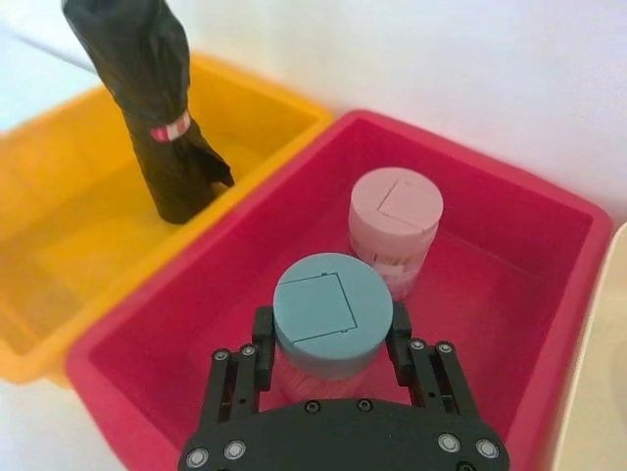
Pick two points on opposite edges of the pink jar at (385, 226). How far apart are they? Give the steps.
Physical size ≈ 4.7 cm
Endpoints: (349, 210), (430, 246)
Size in the image = √((430 − 349)² + (246 − 210)²) = 89 px
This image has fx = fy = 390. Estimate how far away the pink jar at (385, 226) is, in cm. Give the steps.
Depth = focal length × physical size / size in the image = 390 × 4.7 / 89 = 20.6 cm
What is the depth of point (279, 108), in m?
0.30
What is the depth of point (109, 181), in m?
0.33
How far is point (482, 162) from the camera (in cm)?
24.6
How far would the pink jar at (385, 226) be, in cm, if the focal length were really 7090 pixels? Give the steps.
Depth = focal length × physical size / size in the image = 7090 × 4.7 / 89 = 374.4 cm
